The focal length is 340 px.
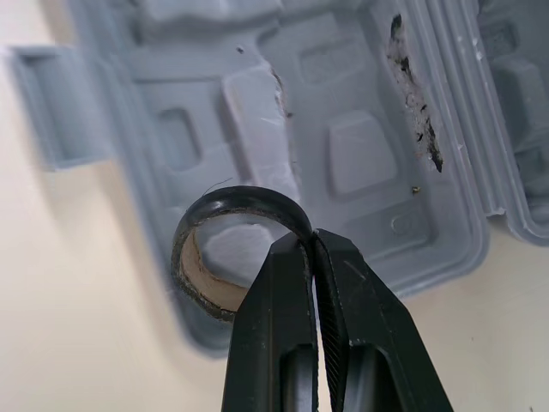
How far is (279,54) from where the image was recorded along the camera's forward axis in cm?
13.6

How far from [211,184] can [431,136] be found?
0.089 metres

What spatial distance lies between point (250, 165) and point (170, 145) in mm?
34

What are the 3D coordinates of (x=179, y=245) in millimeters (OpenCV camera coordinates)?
(-26, 10, 90)

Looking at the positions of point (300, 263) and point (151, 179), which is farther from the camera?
point (151, 179)

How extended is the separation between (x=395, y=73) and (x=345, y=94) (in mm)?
22

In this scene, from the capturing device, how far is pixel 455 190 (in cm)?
13.1

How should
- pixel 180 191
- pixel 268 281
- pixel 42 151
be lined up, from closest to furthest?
1. pixel 268 281
2. pixel 42 151
3. pixel 180 191

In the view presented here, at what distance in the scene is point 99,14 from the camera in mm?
122

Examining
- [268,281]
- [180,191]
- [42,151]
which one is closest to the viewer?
[268,281]

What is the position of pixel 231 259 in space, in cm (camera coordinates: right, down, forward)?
(-1.7, 1.9, 12.8)

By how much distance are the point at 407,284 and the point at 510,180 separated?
0.055 meters

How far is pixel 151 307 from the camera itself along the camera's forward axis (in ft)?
0.475

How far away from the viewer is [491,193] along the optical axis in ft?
0.411

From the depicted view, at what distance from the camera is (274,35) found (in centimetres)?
13.5

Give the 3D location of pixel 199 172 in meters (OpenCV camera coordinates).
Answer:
(-0.030, -0.014, 0.134)

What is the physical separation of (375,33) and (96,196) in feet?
0.441

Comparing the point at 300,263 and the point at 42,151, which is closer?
the point at 300,263

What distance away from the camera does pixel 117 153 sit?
0.114 m

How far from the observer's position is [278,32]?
0.136m

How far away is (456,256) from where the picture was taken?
0.128 meters

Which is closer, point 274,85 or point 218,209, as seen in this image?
point 218,209
